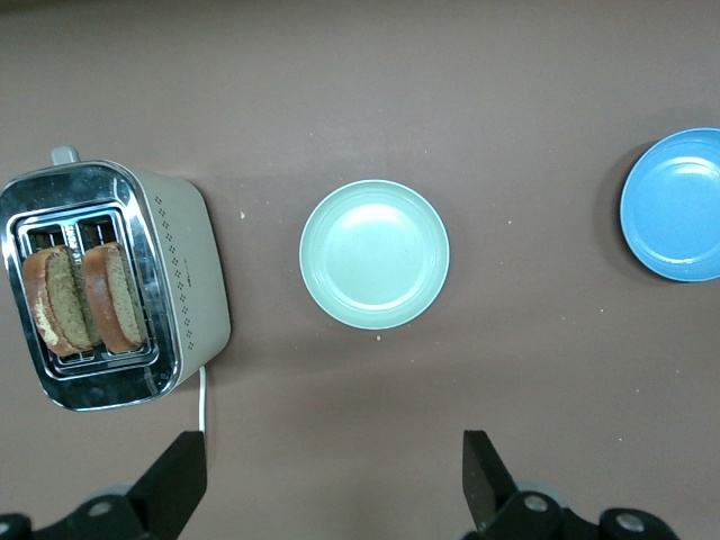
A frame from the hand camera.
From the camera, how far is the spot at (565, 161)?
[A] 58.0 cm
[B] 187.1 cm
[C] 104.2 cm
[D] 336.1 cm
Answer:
A
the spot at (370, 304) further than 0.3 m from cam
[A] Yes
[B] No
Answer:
A
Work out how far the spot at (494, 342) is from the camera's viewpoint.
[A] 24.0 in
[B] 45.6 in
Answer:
A
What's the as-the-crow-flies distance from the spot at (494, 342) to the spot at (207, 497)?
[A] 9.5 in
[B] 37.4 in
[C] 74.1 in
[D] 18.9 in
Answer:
D
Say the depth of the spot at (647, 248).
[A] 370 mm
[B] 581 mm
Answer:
B
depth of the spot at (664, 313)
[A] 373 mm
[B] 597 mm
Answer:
B
